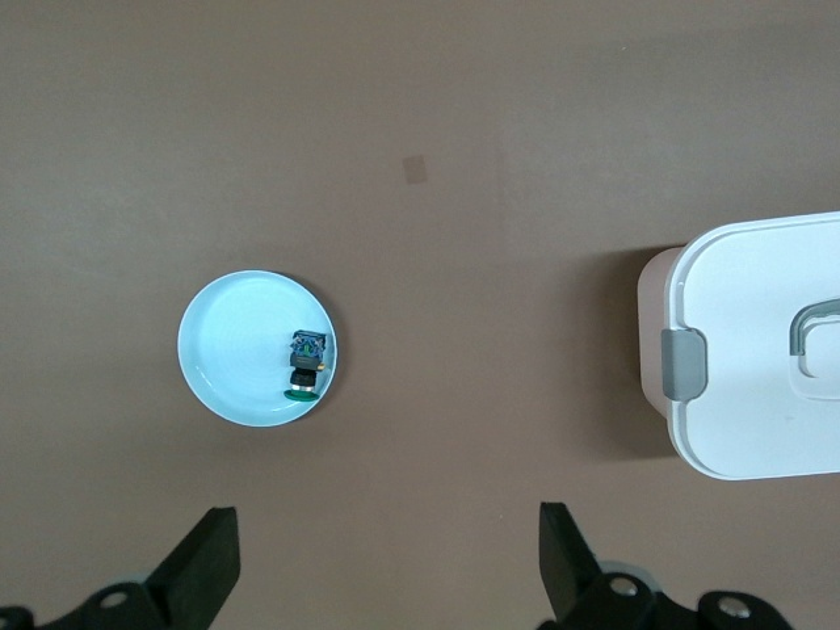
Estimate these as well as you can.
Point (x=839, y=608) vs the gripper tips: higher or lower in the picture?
Lower
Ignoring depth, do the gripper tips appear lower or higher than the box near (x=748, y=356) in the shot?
Lower
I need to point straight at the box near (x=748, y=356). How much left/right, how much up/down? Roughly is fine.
Right by 0.30 metres / up by 0.01 metres
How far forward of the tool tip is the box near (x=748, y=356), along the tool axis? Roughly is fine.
0.29 metres
